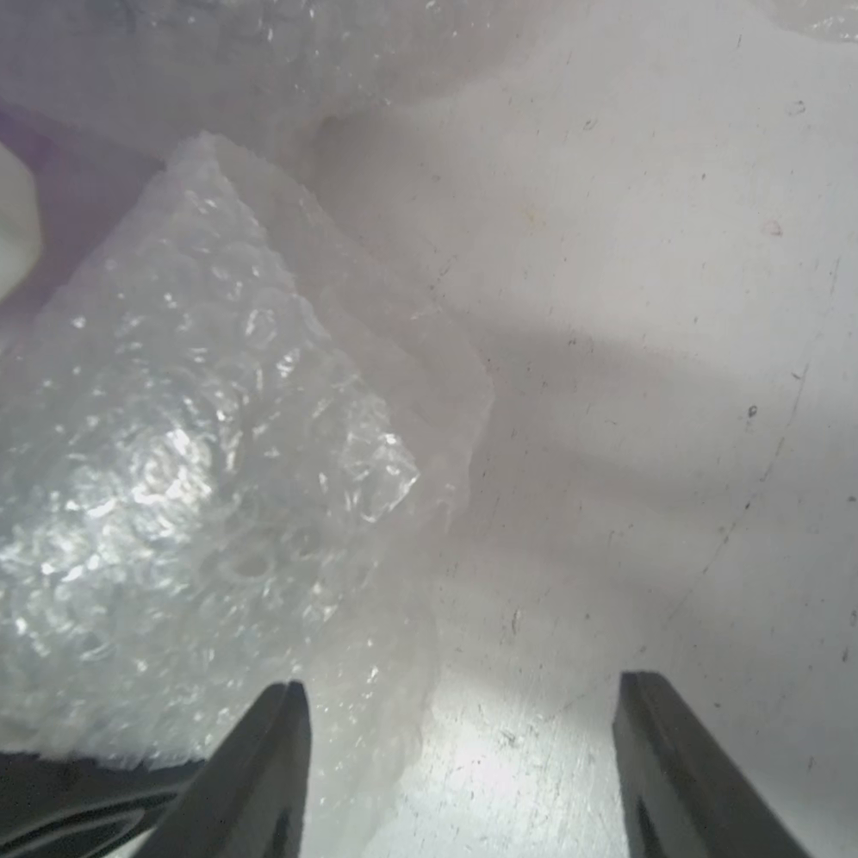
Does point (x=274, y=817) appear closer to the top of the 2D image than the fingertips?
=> No
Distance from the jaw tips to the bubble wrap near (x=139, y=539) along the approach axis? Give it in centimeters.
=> 1.1 centimeters
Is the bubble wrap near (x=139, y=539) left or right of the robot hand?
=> Left
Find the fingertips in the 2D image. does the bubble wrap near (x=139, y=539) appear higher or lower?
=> Higher
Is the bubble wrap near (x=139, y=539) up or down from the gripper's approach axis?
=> Up
